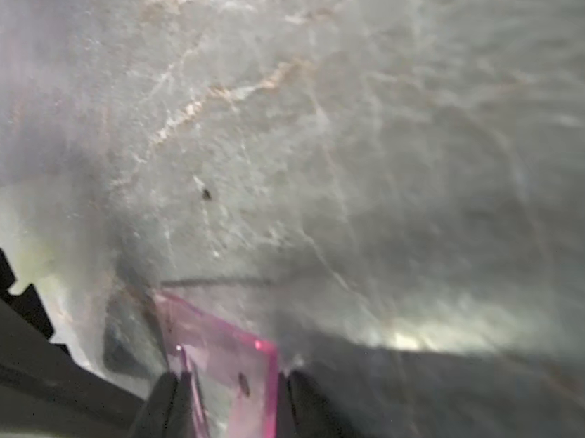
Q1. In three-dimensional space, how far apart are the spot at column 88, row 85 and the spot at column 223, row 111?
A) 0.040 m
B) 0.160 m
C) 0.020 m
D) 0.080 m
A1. D)

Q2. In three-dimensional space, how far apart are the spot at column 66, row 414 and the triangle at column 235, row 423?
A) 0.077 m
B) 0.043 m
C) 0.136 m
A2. B)

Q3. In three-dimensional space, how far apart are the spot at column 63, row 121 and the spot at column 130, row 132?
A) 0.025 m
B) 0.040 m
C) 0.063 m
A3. C)

